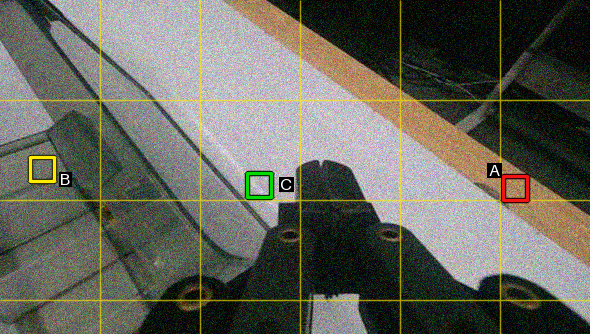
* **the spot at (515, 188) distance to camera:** 340 mm
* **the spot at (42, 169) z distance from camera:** 228 mm
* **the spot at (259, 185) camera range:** 265 mm
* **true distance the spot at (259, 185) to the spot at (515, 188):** 290 mm
